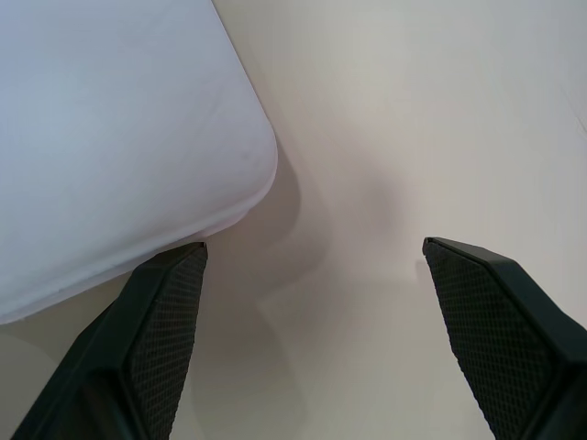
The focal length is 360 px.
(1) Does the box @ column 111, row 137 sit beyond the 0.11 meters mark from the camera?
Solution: Nope.
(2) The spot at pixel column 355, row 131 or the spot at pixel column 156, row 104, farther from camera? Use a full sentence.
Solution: Of the pair the spot at pixel column 355, row 131 and the spot at pixel column 156, row 104, the one farther out is the spot at pixel column 355, row 131.
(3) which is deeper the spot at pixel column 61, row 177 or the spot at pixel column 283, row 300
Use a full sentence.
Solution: Given the spot at pixel column 61, row 177 and the spot at pixel column 283, row 300, the farther one from the lens is the spot at pixel column 283, row 300.
